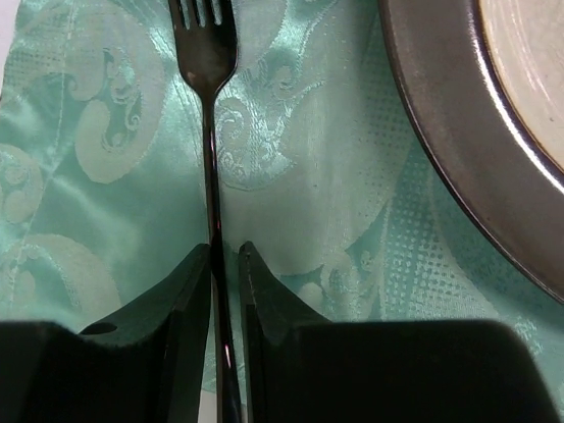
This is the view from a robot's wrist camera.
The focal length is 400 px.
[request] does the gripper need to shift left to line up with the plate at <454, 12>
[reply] No
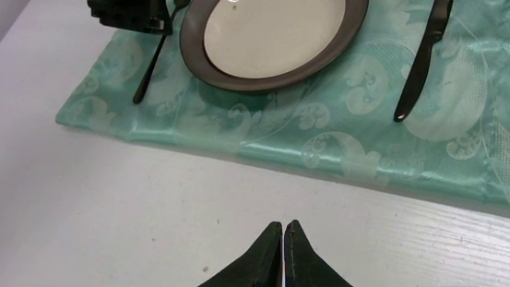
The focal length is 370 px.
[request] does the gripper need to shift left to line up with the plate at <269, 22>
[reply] Yes
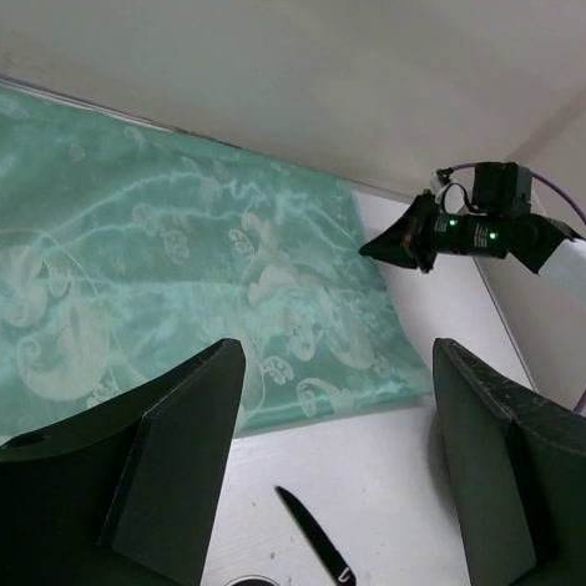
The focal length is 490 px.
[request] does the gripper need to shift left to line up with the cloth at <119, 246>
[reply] Yes
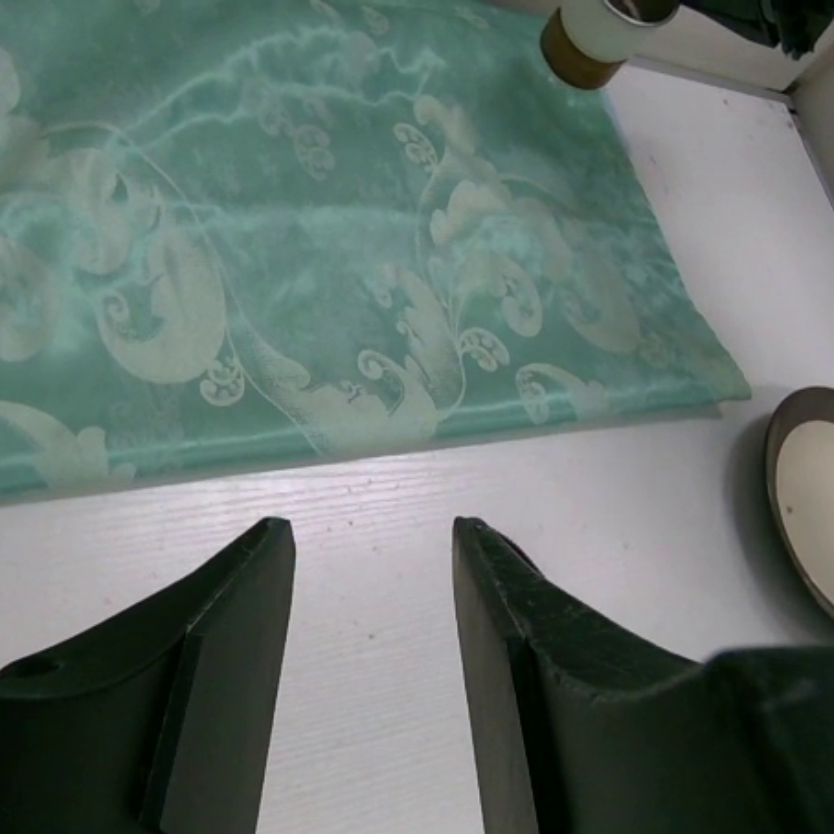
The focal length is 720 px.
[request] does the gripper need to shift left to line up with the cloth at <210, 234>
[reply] Yes
